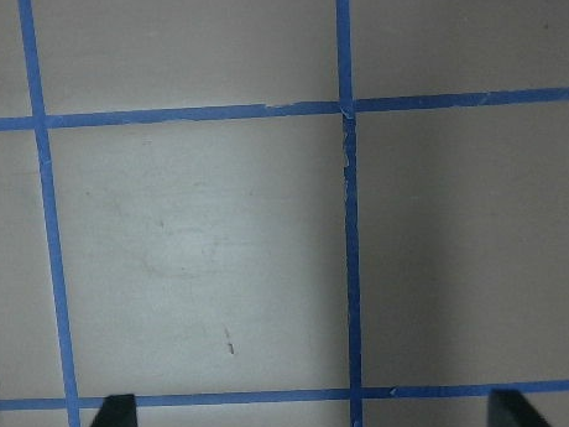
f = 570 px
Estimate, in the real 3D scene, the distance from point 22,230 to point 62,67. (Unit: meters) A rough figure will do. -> ~0.13 meters
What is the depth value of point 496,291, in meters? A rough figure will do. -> ~0.47 meters
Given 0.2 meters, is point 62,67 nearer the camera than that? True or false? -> false
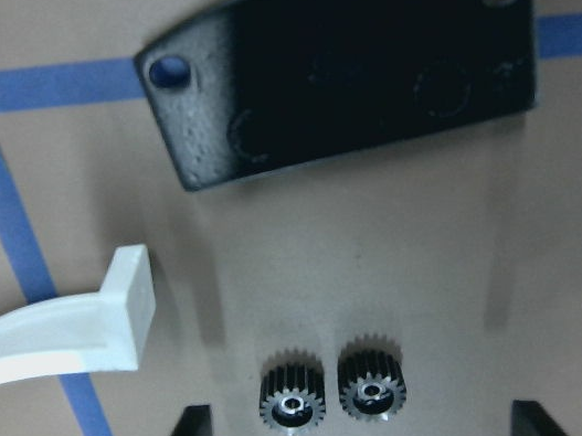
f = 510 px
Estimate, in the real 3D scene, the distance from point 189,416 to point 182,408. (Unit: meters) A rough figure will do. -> ~0.04 meters
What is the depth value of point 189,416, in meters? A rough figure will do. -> ~0.14 meters
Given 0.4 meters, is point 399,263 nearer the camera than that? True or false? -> true
